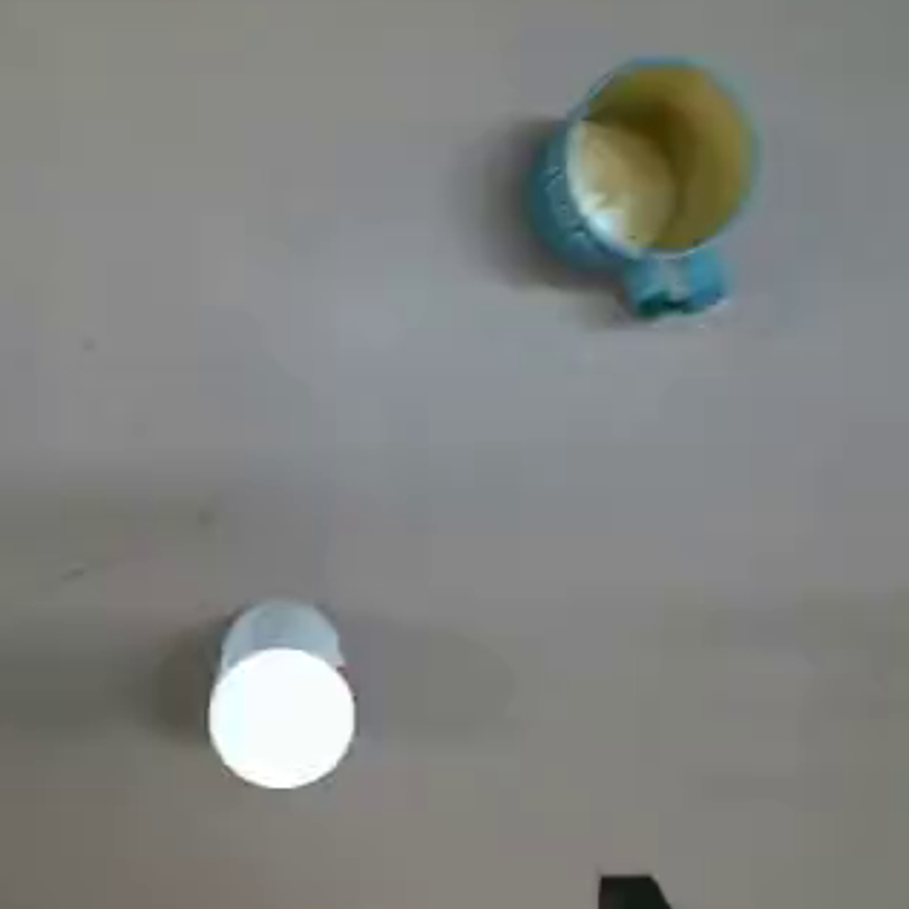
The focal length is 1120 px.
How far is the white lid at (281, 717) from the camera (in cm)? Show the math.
True span ~ 5.4 cm
Edge pixels: (211, 717), (352, 717)
Span in the image = 352 - 211 = 141 px
Distance from the camera = focal length * true span / span in the image = 1120 * 5.4 / 141 = 42.9 cm
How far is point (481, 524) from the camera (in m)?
0.56
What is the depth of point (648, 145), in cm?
53.9
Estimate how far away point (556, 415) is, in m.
0.56
